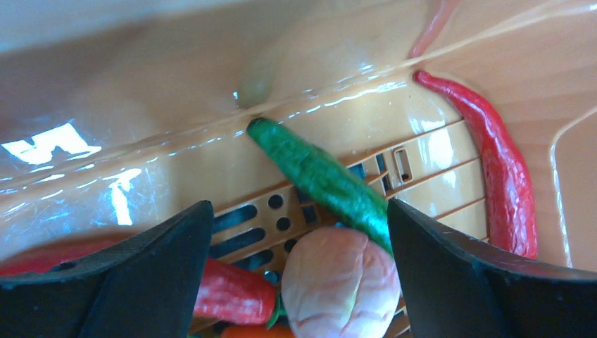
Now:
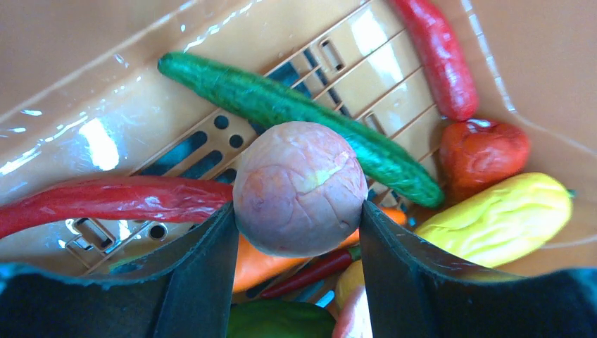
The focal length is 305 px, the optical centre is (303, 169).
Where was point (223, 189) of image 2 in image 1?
[262, 282]
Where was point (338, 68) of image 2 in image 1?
[403, 178]
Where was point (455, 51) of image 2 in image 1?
[527, 199]
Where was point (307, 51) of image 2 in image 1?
[380, 155]
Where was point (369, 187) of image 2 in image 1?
[398, 310]
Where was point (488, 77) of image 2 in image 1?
[556, 234]
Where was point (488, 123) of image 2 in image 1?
hidden
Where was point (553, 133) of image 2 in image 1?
out of view
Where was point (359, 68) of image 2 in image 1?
[424, 185]
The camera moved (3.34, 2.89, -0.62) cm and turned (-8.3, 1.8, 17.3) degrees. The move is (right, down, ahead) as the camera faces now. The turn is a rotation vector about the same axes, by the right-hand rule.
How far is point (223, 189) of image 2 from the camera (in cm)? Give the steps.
In image 1: (262, 282)
Lens distortion: small
Without the rotation = (262, 282) rotated by (8.3, -1.8, -17.3) degrees = (282, 243)
Disparity in x = 282 - 223 = 59 px
Pixels from centre = 282 - 303 = -21 px
Depth = (focal length * move right - pixels from centre * move ahead) / disparity = (305 * 3.34 - (-21) * (-0.62)) / 59 = (1018.7 - 13.02) / 59 = 1005.68 / 59 = 17.0 cm
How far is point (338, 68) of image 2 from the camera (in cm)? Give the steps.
In image 1: (403, 178)
Lens distortion: small
Without the rotation = (403, 178) rotated by (8.3, -1.8, -17.3) degrees = (385, 105)
Disparity in x = 385 - 338 = 47 px
Pixels from centre = 385 - 303 = 82 px
Depth = (focal length * move right - pixels from centre * move ahead) / disparity = (305 * 3.34 - 82 * (-0.62)) / 47 = (1018.7 - (-50.84)) / 47 = 1069.54 / 47 = 22.8 cm
